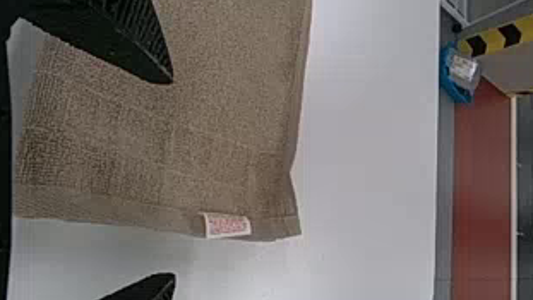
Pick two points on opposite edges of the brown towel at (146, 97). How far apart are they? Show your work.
True size ≈ 17.2 cm
Edge pixels: (30, 91), (299, 107)
Apparent size = √((299 - 30)² + (107 - 91)²) = 269 px
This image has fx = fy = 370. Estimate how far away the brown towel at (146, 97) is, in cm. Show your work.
Distance = focal length × true size / apparent size = 370 × 17.2 / 269 = 23.7 cm
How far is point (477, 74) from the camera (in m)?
2.076
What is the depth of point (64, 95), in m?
0.197
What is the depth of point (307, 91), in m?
0.324
